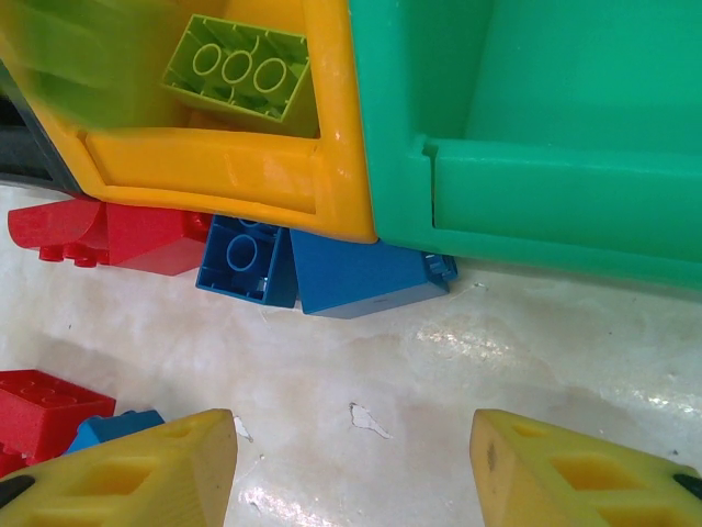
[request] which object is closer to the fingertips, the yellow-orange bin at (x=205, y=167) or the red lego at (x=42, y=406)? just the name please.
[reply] yellow-orange bin
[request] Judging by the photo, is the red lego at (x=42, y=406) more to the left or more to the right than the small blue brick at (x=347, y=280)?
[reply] left
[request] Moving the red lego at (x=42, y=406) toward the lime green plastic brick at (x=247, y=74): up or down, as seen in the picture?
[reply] up
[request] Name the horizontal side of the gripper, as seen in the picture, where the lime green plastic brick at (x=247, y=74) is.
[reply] left
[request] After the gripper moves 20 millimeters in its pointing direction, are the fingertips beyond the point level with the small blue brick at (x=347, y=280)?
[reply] No
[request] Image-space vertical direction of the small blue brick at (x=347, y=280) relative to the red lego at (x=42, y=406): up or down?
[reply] up
